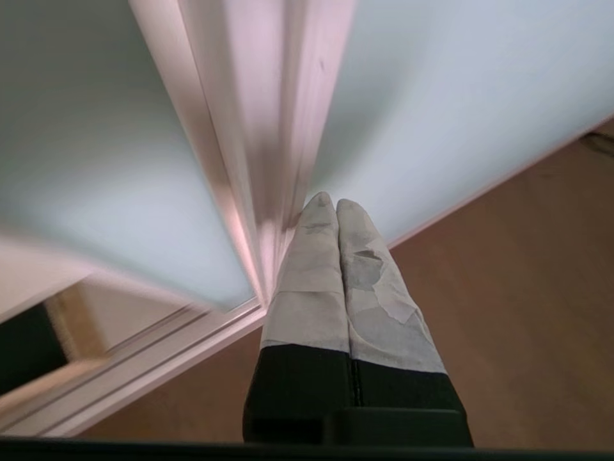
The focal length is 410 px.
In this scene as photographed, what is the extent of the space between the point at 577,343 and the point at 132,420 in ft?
3.184

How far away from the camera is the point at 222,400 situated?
0.808 m

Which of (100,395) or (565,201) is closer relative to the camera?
(100,395)

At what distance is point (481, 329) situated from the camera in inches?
36.15

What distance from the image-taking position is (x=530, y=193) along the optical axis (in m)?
1.024

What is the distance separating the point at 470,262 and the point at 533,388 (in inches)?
11.76

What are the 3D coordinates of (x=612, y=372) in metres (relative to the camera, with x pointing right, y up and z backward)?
(0.683, -0.318, -0.934)

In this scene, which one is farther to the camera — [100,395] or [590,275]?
[590,275]

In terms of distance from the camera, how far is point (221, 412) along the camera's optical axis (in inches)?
31.60

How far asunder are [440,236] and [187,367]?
62.2cm

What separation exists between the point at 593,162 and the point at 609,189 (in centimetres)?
7.7

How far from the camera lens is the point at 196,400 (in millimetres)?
803

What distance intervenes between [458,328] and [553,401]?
0.836 ft

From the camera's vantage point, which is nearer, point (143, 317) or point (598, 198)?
point (143, 317)

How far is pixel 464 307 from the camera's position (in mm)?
925

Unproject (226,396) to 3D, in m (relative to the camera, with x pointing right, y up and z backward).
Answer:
(-0.163, -0.331, -0.810)

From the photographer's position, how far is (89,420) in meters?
0.737

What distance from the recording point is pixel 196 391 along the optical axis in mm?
807

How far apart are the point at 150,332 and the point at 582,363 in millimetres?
932

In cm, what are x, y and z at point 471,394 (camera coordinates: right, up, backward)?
(34.5, -34.7, -87.4)

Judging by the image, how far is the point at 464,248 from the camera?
3.158 ft
